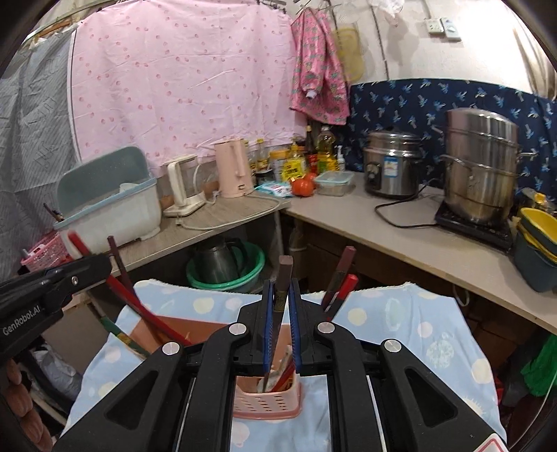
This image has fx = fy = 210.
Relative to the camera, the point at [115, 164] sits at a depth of 23 inches.
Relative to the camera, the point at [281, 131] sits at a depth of 44 inches.
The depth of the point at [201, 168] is 36 inches.
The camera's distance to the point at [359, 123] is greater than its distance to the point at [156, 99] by 14 inches.
